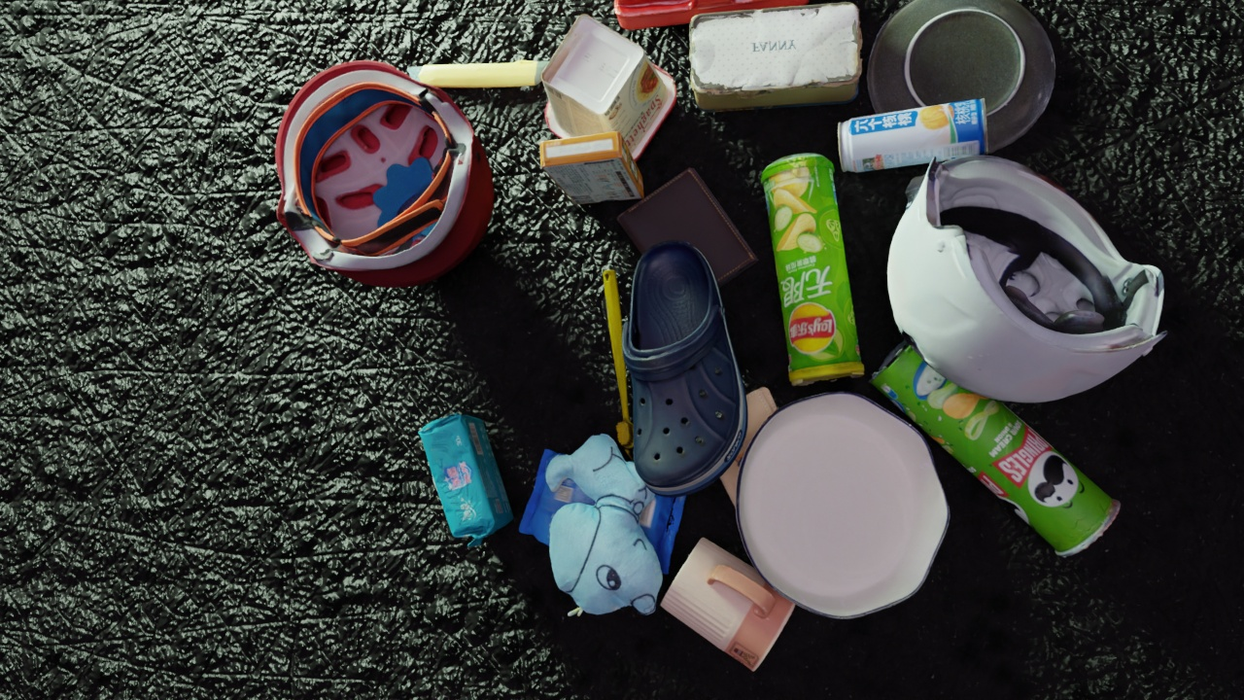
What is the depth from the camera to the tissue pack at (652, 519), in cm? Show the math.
Edge pixels: (531, 493), (675, 540)
True size parallel to the image plane ≈ 15.2 cm
Size in pixels = √((675 − 531)² + (540 − 493)²) = 151 px
Focal length ≈ 890 px
Distance = focal length × true size ÷ size in pixels = 890 × 15.2 ÷ 151 = 89.6 cm
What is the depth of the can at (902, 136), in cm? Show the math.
Edge pixels: (838, 148), (986, 125)
True size parallel to the image plane ≈ 14.4 cm
Size in pixels = √((986 − 838)² + (148 − 125)²) = 150 px
Distance = focal length × true size ÷ size in pixels = 890 × 14.4 ÷ 150 = 85.4 cm
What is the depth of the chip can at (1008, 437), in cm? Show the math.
Edge pixels: (888, 357), (1100, 537)
True size parallel to the image plane ≈ 25.9 cm
Size in pixels = √((1100 − 888)² + (537 − 357)²) = 278 px
Distance = focal length × true size ÷ size in pixels = 890 × 25.9 ÷ 278 = 82.9 cm
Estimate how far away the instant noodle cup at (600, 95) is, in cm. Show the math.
Edge pixels: (550, 58), (658, 129)
True size parallel to the image plane ≈ 12.9 cm
Size in pixels = √((658 − 550)² + (129 − 58)²) = 129 px
Distance = focal length × true size ÷ size in pixels = 890 × 12.9 ÷ 129 = 89.0 cm
